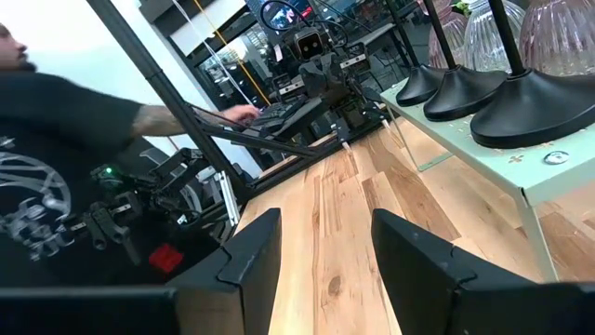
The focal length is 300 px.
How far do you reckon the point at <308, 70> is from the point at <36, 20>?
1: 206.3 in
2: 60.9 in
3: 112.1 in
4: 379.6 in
3
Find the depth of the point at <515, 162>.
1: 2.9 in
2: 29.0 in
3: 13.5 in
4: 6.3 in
4
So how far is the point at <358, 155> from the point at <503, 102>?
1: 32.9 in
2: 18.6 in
2
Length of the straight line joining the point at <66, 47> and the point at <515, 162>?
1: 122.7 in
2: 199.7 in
1
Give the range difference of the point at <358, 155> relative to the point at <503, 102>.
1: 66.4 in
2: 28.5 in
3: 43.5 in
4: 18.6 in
4
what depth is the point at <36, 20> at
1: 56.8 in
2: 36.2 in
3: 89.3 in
3
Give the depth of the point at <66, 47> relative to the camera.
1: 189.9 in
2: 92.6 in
2
